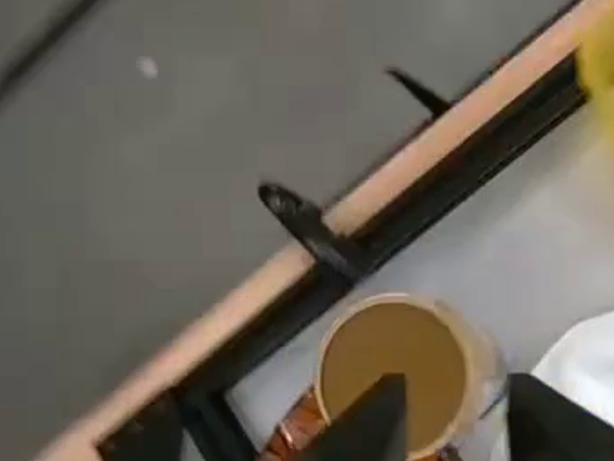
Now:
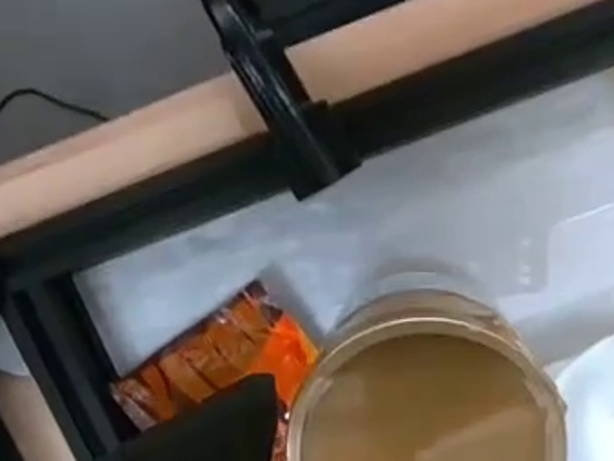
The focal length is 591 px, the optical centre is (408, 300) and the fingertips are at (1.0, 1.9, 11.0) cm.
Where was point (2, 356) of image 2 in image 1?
[187, 455]
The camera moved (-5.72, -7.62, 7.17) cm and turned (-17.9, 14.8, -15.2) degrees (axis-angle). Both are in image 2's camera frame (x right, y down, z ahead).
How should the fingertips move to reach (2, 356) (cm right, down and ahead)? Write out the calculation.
Same point in image 1: (187, 455)
Lens distortion: small
Without the rotation = (187, 455) rotated by (17.9, -14.8, 15.2) degrees = (-17, 183)
Disparity in y = 183 − 356 = -173 px
Pixels from centre = 183 − 300 = -117 px
Depth = (focal length × move down − pixels from centre × move ahead) / disparity = (591 × (-7.62) − (-117) × 7.17) / (-173) = (-4503.42 − (-838.89)) / (-173) = -3664.53 / (-173) = 21.2 cm
Right of the camera ≈ -14.8 cm
Down from the camera ≈ 2.0 cm
From the fingertips = (right, down, depth) − fingertips = (-14.8, 2.0, 21.2) − (1.0, 1.9, 11.0) = (-15.8, 0.1, 10.2) cm
Between the fingers? no
